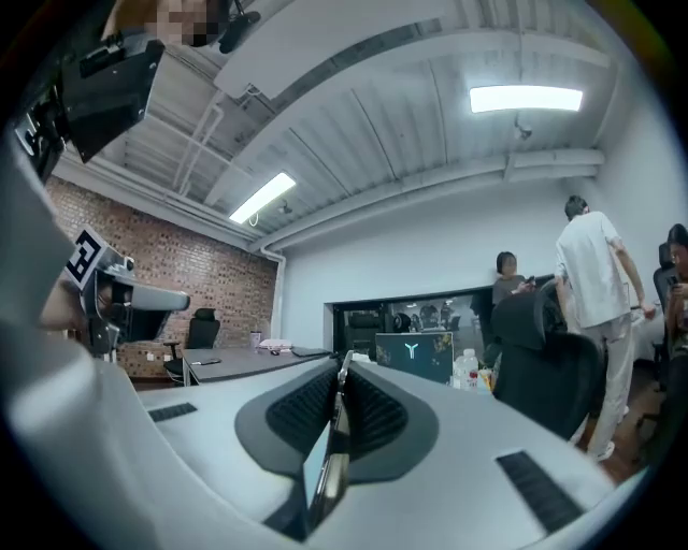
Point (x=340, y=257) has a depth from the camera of 2.49 m.
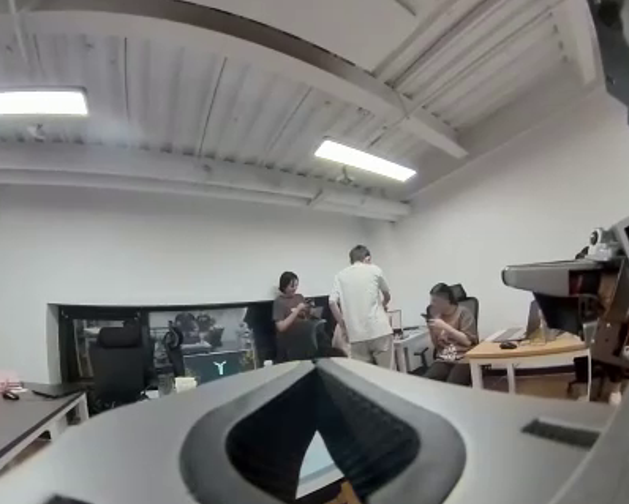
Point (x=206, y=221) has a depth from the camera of 2.39 m.
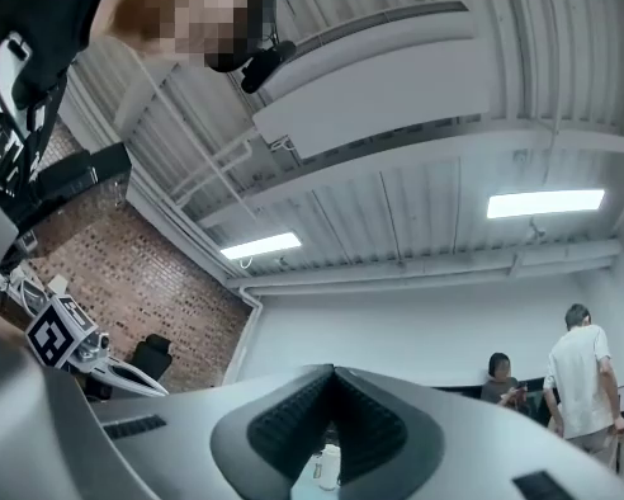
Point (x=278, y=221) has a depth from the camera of 2.35 m.
